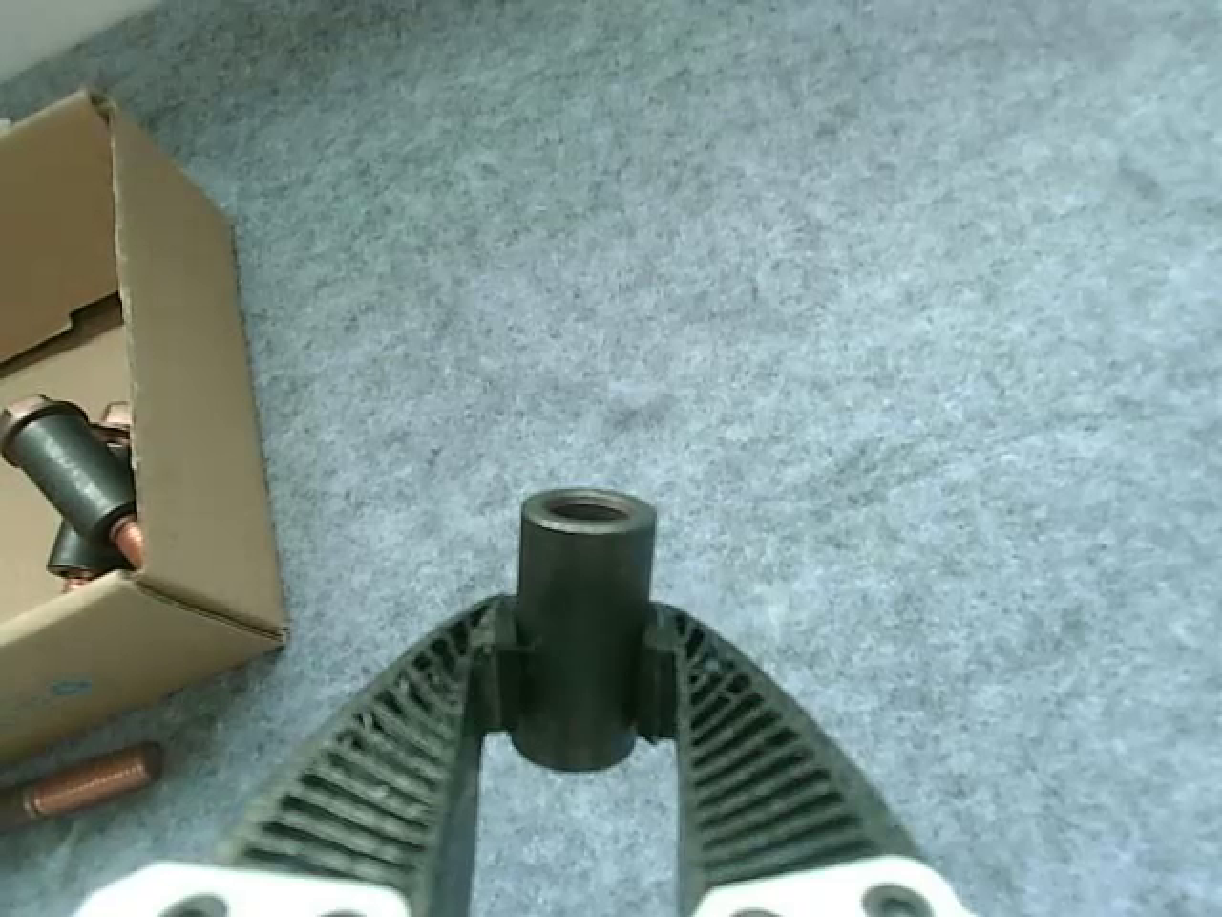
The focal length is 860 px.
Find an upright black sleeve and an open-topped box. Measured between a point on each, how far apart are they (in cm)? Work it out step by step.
Upright black sleeve: at (583, 595), depth ≈ 11.2 cm
Open-topped box: at (174, 383), depth ≈ 20.5 cm
Gap in the image plane ≈ 10.8 cm
Depth gap = 20.5 - 11.2 = 9.3 cm
Total distance = sqrt(gap in the image plane^2 + depth gap^2) = sqrt(10.8^2 + 9.3^2) = 14.3 cm
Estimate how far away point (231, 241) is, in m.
0.27
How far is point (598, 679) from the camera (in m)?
0.12
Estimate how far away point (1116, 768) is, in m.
0.15
